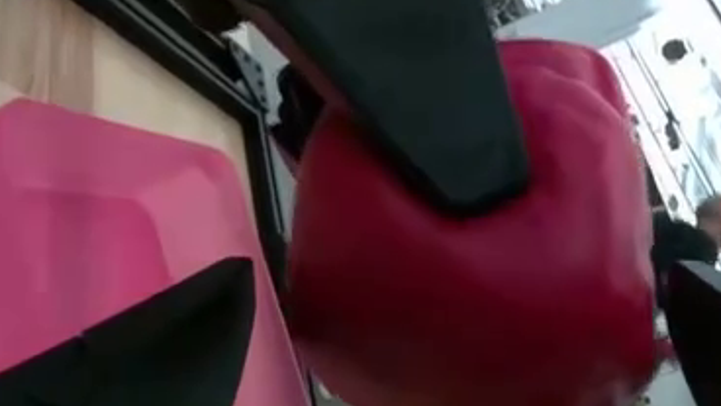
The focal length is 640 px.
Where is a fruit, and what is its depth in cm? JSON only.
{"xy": [482, 253], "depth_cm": 7.8}
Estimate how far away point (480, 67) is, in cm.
8.1
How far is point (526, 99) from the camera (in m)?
0.09
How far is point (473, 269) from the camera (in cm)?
7.8
